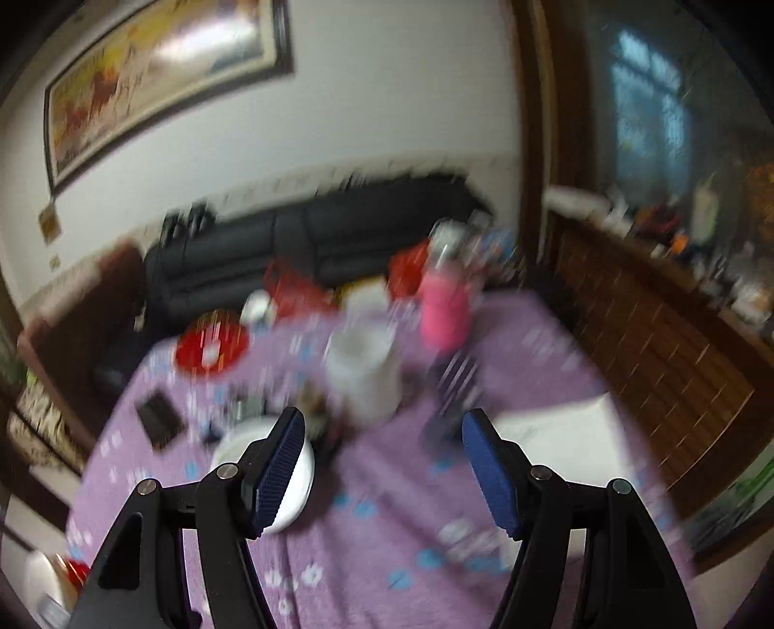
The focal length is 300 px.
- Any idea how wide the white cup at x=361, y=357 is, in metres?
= 0.089
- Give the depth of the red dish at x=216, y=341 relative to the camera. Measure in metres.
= 0.561
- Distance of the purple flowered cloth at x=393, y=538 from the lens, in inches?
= 10.1
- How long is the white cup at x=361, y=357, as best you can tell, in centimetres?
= 13.5
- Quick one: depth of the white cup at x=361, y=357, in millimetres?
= 345
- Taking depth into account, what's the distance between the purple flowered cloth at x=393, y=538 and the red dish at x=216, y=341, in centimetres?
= 51.3
